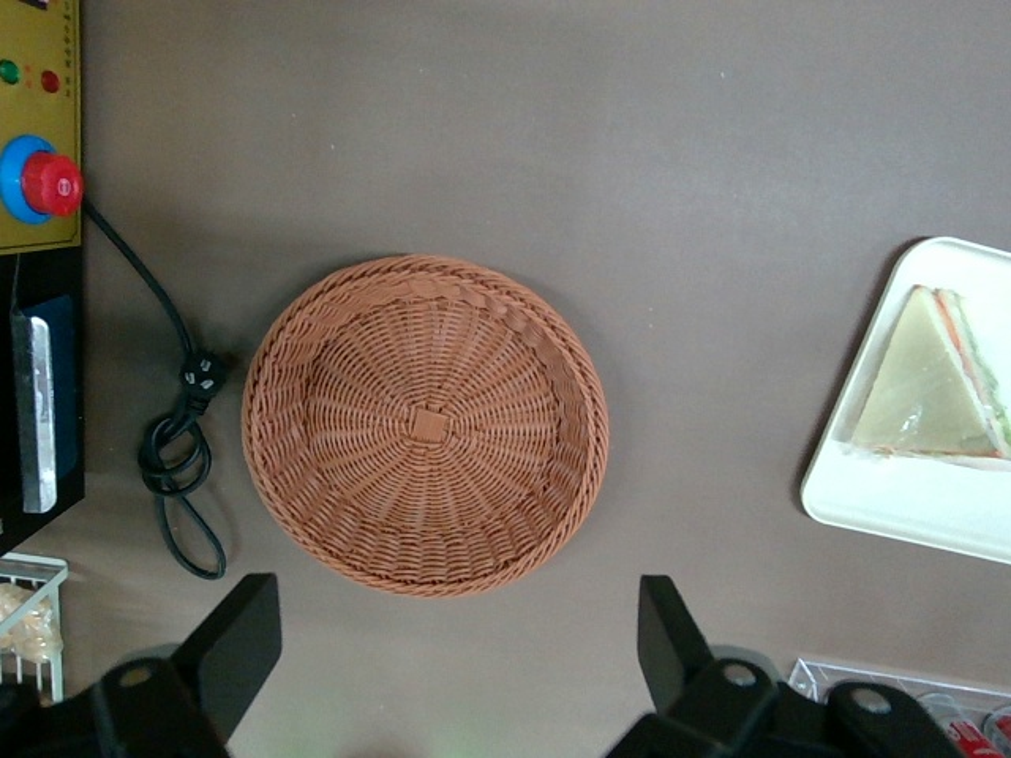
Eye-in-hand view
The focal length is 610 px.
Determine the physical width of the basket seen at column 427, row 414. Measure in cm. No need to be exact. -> 29cm
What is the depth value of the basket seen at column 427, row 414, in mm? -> 524mm
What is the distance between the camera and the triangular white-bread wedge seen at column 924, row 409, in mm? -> 536mm
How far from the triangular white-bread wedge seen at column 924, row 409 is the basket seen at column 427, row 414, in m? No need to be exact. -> 0.44m
